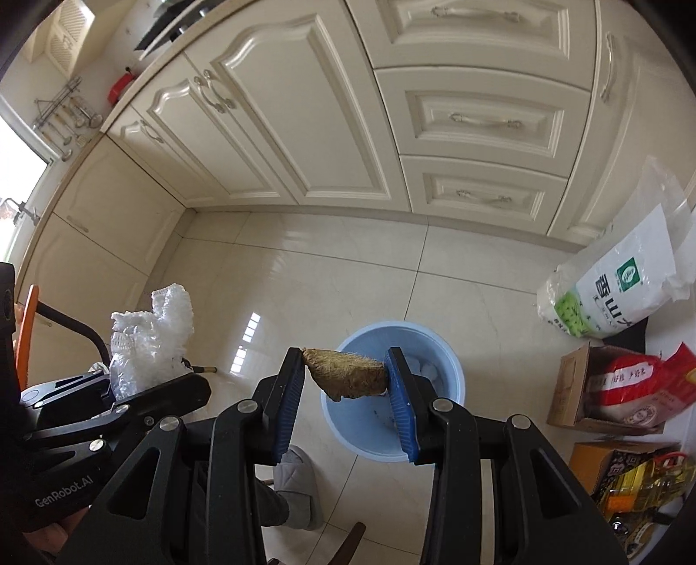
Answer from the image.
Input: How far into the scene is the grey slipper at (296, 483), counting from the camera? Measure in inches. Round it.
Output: Around 21 inches.
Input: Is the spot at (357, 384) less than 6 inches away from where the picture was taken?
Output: yep
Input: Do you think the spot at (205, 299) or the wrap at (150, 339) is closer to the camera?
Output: Closer: the wrap at (150, 339)
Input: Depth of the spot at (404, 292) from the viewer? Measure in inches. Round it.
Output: The spot at (404, 292) sits about 29 inches away.
